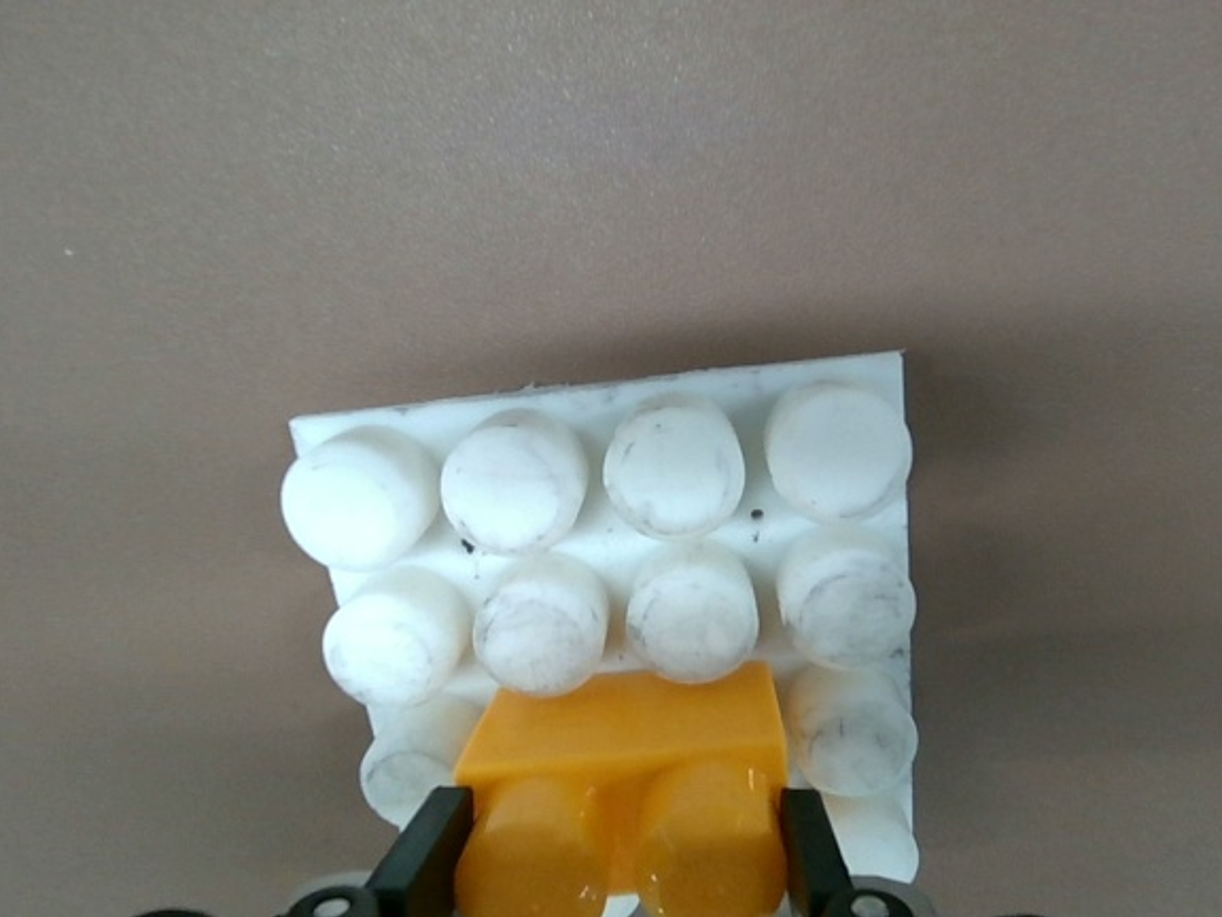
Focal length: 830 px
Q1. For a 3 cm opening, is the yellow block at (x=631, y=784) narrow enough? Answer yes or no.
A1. No.

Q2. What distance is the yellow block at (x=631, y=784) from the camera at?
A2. 0.150 m.

